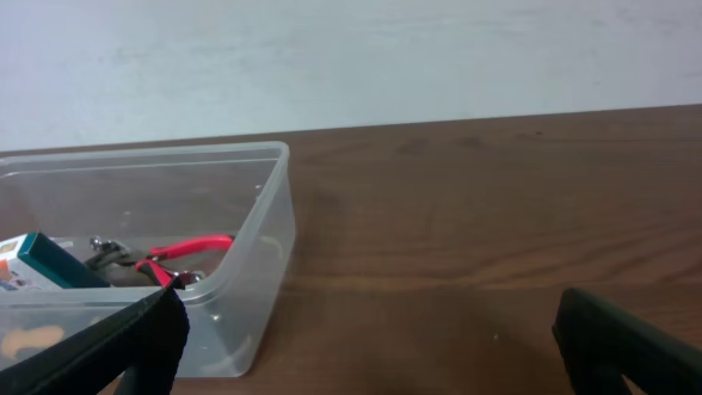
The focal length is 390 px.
[request] How far away along the pointing direction is the container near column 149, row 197 from the gripper fingertips?
A. 6 inches
B. 11 inches
[reply] B. 11 inches
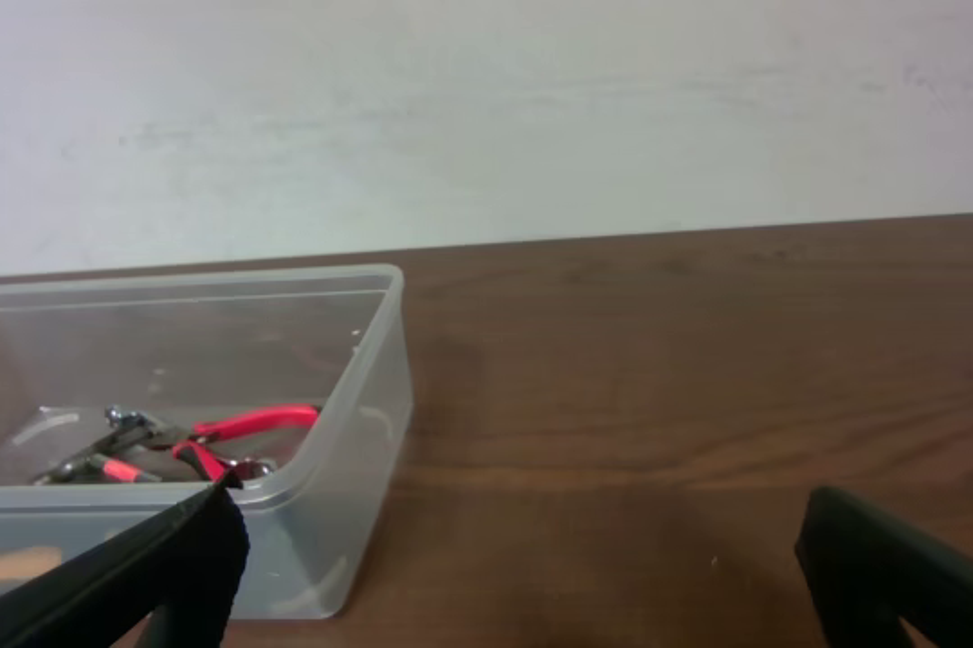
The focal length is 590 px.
[request] How far away along the pointing direction is the container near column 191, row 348 from the gripper fingertips?
A. 17 inches
B. 11 inches
[reply] B. 11 inches
